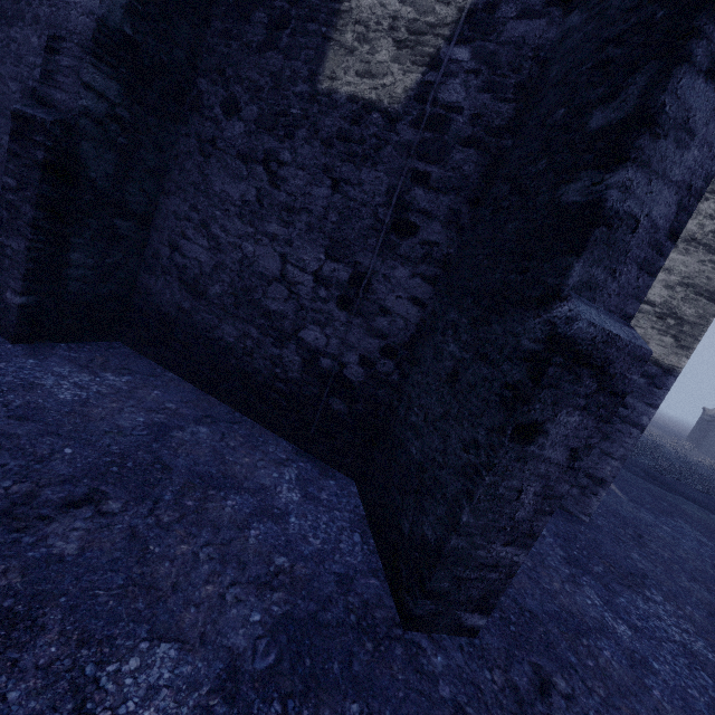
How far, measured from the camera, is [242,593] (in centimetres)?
220

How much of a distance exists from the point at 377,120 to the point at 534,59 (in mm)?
1440

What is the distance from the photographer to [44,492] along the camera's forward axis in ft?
7.63

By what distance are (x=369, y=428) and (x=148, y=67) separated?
4.54 meters

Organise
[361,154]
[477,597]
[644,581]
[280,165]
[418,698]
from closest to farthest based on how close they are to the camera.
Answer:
[418,698] → [477,597] → [361,154] → [280,165] → [644,581]

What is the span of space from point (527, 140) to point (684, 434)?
58.6m

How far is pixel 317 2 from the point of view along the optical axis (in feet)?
12.1

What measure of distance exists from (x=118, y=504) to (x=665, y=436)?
122 feet

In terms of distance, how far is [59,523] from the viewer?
2.17m

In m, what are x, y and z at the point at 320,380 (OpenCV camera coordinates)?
(-0.42, 0.26, 3.98)

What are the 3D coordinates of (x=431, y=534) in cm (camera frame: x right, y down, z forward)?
(51, 121, 244)

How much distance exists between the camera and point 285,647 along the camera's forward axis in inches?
78.8

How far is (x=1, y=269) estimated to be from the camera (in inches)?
149

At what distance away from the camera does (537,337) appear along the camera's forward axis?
2.12m

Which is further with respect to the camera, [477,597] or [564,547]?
[564,547]

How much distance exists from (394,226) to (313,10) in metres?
2.44

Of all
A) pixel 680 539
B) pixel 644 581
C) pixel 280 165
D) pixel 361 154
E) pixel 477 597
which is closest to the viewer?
pixel 477 597

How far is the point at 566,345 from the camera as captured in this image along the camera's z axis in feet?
6.38

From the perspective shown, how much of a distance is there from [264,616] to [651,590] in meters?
4.72

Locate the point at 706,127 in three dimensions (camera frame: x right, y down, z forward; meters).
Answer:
(1.88, -1.24, 1.92)

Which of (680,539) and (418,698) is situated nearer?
(418,698)

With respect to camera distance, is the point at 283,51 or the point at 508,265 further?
the point at 283,51

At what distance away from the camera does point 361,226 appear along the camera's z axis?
3711mm
